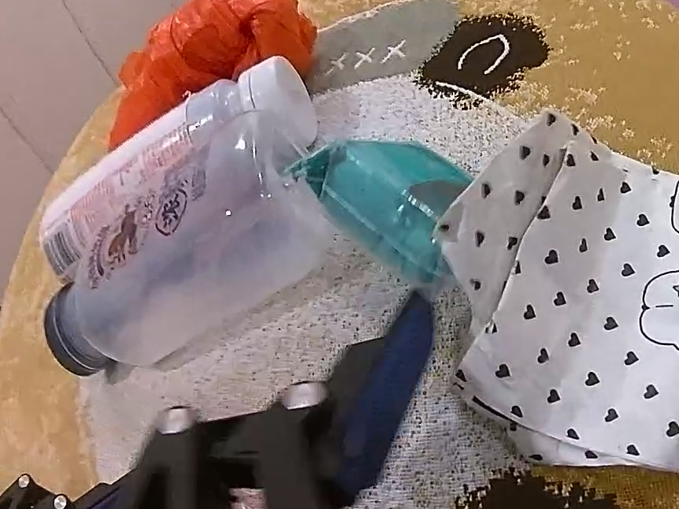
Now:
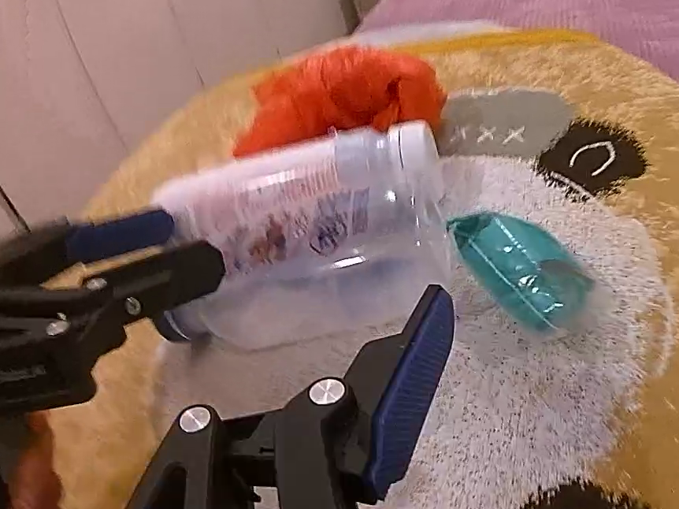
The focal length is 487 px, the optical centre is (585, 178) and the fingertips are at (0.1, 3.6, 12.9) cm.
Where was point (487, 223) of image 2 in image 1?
[340, 157]
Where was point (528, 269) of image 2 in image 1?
[395, 203]
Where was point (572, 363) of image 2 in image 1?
[479, 314]
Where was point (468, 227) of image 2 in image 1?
[320, 167]
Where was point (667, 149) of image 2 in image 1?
[572, 28]
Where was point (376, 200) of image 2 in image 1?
[220, 157]
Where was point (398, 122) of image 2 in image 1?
[254, 65]
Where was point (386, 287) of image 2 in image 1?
[260, 262]
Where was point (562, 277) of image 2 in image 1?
[444, 202]
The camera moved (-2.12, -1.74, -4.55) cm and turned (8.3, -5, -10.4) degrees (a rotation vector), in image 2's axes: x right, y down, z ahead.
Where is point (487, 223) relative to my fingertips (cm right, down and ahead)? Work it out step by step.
In image 1: (340, 157)
Lens distortion: too large to triangulate
Estimated depth ≈ 17.2 cm
Right of the camera = (x − centre x) × depth / focal length = (487 − 585) × 17.2 / 487 = -3.5 cm
Down from the camera = (y − centre y) × depth / focal length = (223 − 178) × 17.2 / 487 = 1.6 cm
Offset = (right, down, depth) − fingertips = (-3.5, 1.6, 17.2) − (0.1, 3.6, 12.9) = (-3.6, -2.0, 4.3) cm
Between the fingers? no
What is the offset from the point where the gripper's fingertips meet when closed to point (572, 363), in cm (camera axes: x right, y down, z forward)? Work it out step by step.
In image 1: (479, 314)
Lens distortion: small
Corrected for the turn = (479, 314) rotated by (-8.3, 5, 10.4) degrees = (489, 372)
Parallax in x = 489 − 572 = -83 px
Pixels from centre = 489 − 585 = -96 px
Depth = (focal length × move right − pixels from centre × move ahead) / parallax = (487 × (-2.12) − (-96) × (-4.55)) / (-83) = (-1032.44 − 436.8) / (-83) = -1469.24 / (-83) = 17.7 cm
Right of the camera ≈ -0.5 cm
Down from the camera ≈ 7.1 cm
Offset = (right, down, depth) − fingertips = (-0.5, 7.1, 17.7) − (0.1, 3.6, 12.9) = (-0.6, 3.5, 4.8) cm
Between the fingers? no
